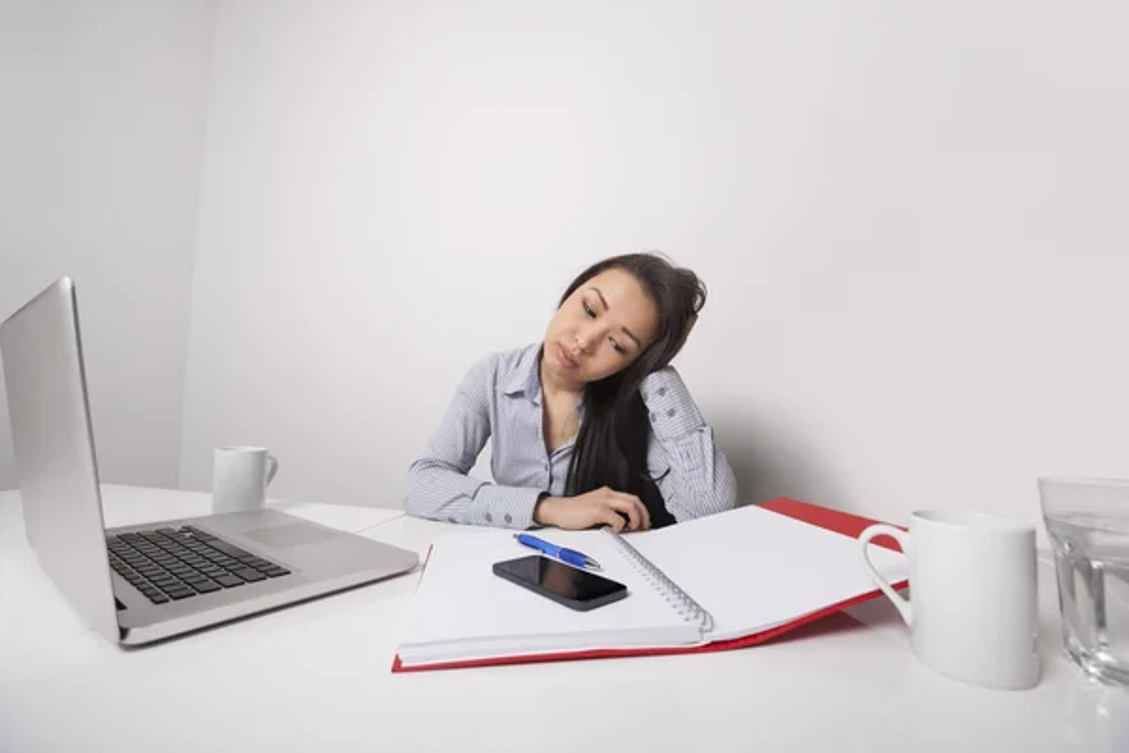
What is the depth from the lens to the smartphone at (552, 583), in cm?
43.4
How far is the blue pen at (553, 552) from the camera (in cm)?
52.8
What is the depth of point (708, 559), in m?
0.373
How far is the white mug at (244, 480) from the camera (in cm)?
77.7
